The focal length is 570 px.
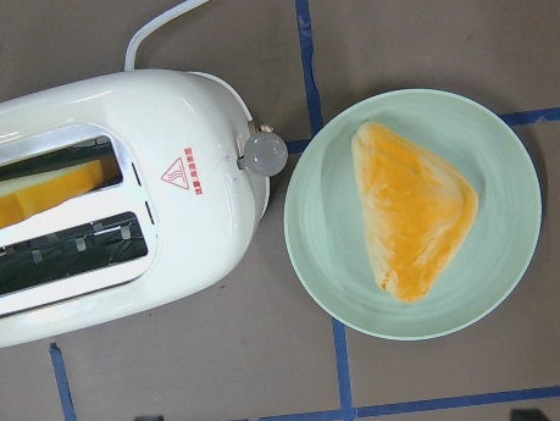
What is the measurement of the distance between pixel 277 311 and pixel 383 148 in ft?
0.54

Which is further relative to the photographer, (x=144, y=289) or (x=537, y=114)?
(x=537, y=114)

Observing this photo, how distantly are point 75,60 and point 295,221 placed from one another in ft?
0.69

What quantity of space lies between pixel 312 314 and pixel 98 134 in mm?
251

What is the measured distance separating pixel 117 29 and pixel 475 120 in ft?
0.91

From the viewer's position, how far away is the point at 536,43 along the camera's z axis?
428 millimetres

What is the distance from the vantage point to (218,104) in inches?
12.36

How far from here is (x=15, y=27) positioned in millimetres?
439

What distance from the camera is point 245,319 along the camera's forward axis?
1.568 feet

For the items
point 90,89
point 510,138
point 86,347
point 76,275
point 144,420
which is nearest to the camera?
point 144,420

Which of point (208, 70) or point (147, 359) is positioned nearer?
point (208, 70)

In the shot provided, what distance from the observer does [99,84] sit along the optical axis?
0.959ft

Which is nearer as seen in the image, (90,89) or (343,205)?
(90,89)

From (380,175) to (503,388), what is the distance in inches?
8.96

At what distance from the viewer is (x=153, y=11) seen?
17.06 inches

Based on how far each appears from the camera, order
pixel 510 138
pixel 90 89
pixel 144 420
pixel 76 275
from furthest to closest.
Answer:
pixel 510 138, pixel 76 275, pixel 90 89, pixel 144 420

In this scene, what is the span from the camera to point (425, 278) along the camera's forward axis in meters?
0.43

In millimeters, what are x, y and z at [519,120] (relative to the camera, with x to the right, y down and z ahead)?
(186, -70, 439)

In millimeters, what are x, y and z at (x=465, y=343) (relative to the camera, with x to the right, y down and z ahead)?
(157, 113, 475)

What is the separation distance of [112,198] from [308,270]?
0.19 metres

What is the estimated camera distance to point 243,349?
483 millimetres

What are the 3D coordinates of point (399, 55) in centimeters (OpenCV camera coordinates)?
(9.1, -11.8, 43.3)

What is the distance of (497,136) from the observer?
42.4 centimetres
